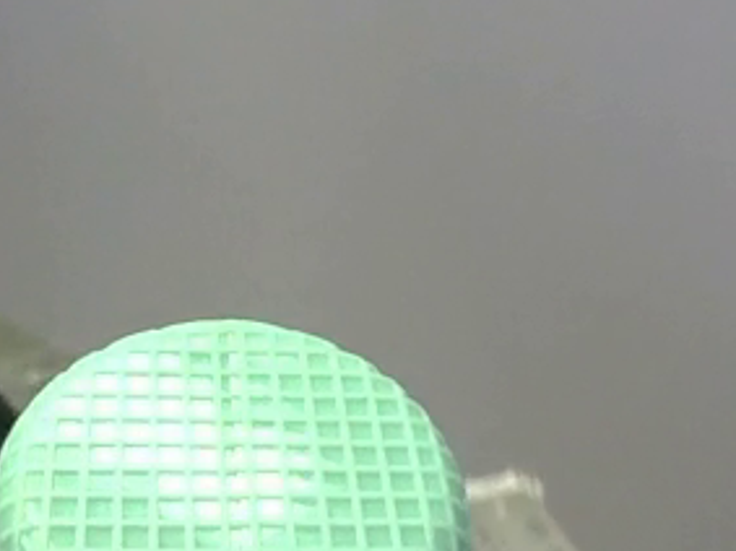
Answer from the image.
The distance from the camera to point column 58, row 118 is 85.7 cm.
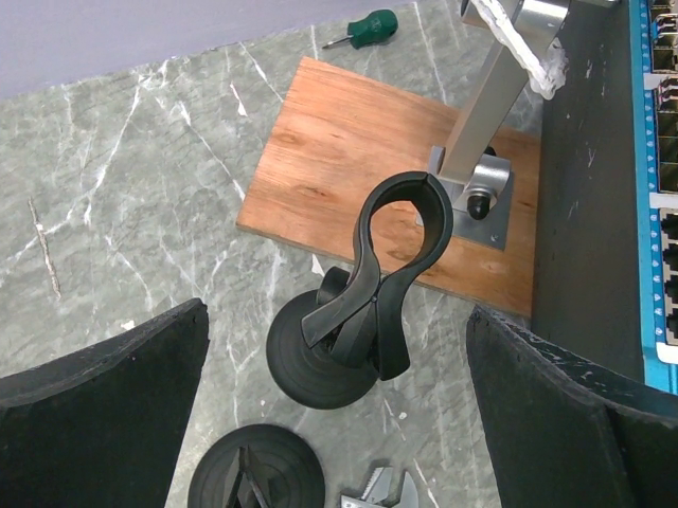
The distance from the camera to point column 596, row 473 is 6.7 cm.
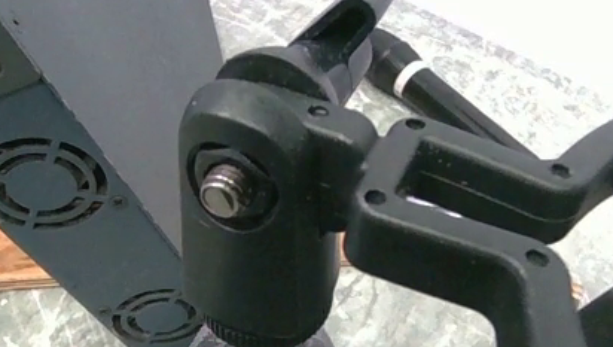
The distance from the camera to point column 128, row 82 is 24.2 cm.
